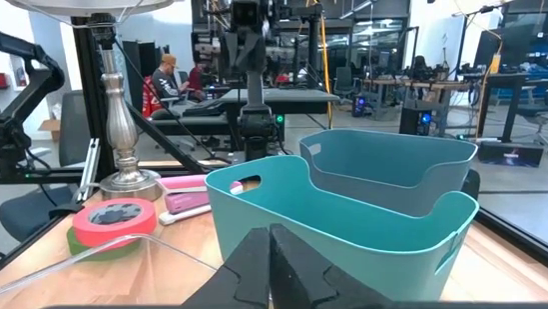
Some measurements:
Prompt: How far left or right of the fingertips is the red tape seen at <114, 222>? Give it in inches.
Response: Left: 7.5 inches

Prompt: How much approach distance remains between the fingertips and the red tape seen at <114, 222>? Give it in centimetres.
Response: Approximately 31.7 centimetres

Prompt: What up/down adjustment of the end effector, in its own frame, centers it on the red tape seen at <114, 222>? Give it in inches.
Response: Down: 6.3 inches

